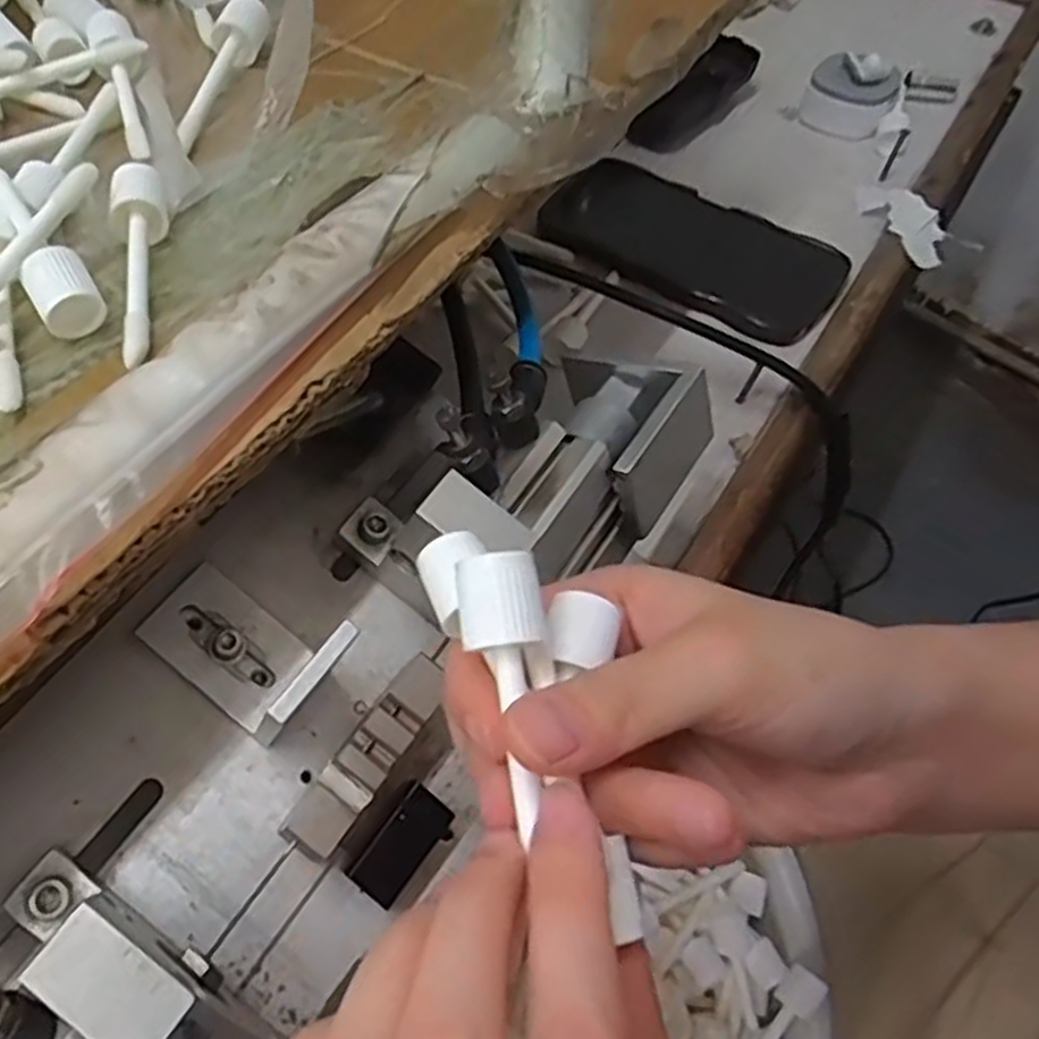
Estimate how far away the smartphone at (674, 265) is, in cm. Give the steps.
Edges: (552, 196), (829, 310)
Real span across the view ≈ 17.4 cm
Span in the image = sqrt((829 - 552)^2 + (310 - 196)^2) = 300 px
Focal length ≈ 830 px
Depth = focal length * real span / span in the image = 830 * 17.4 / 300 = 48.1 cm
